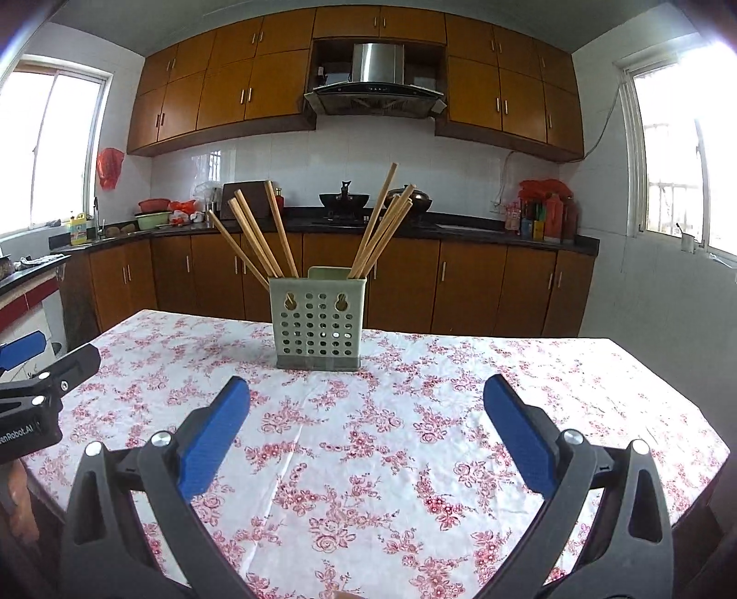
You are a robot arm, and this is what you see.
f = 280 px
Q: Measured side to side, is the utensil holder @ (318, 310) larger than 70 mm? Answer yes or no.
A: Yes
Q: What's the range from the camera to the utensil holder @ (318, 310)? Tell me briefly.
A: 383 mm from the camera.
